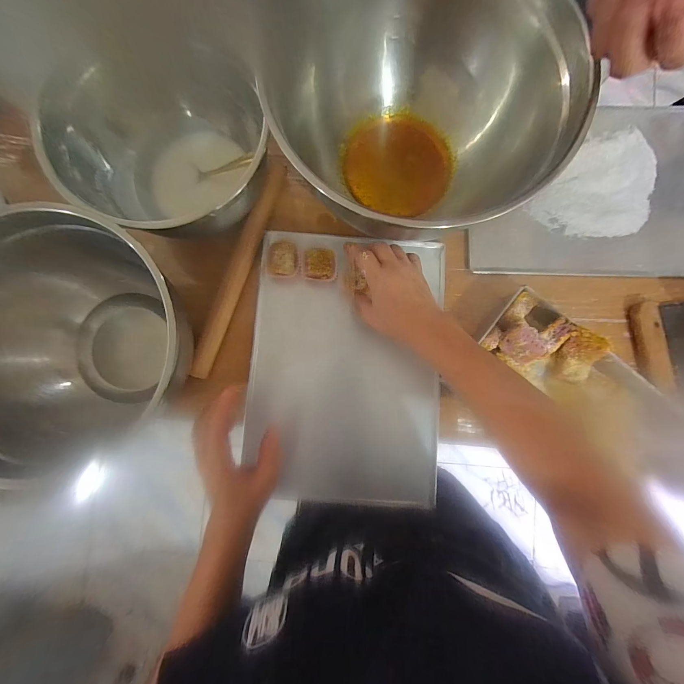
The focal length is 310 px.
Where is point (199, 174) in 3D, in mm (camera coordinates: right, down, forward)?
(-199, -235, 440)

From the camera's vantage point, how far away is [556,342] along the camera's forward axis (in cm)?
38.5

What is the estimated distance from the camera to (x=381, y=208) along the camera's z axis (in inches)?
17.92

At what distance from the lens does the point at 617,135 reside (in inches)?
18.45

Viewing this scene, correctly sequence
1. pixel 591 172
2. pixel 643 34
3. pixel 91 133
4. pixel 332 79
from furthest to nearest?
1. pixel 591 172
2. pixel 91 133
3. pixel 332 79
4. pixel 643 34

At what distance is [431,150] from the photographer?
0.457 metres

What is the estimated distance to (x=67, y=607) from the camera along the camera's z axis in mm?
1189

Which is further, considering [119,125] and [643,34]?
[119,125]

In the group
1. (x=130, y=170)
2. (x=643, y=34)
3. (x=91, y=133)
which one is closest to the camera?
(x=643, y=34)

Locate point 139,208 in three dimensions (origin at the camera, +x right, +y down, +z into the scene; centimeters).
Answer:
(-27.1, -17.9, 42.0)

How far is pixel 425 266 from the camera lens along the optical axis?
43.8cm

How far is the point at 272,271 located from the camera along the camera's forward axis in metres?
0.417

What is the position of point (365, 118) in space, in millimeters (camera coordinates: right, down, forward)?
(34, -320, 450)

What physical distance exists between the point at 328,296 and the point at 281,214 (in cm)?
13.1

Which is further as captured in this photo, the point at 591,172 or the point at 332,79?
the point at 591,172

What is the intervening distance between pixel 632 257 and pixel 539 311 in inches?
6.53

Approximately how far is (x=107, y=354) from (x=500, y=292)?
56.5 cm

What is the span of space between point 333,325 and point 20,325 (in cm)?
37.2

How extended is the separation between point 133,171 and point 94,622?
163.4 centimetres

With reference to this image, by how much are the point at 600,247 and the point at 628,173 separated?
0.393 feet

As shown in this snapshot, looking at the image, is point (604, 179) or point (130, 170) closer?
point (130, 170)

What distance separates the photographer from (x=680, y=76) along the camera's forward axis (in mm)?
1339

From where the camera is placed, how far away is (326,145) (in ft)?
1.256
